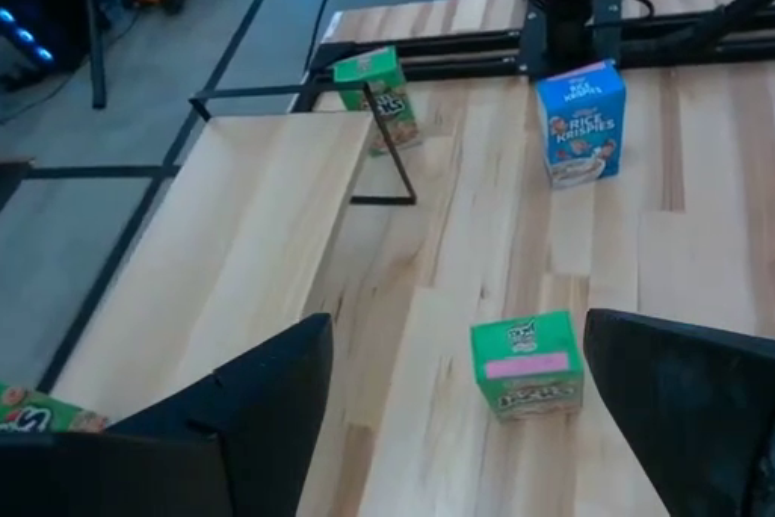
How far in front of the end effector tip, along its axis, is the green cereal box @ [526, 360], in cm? about 18.9 centimeters
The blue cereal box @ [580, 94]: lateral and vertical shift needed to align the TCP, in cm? right: 14.3 centimeters, then up: 3.6 centimeters
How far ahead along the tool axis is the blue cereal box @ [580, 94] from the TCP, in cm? about 37.3 centimeters
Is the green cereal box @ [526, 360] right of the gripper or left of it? right
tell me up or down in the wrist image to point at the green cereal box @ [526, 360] down
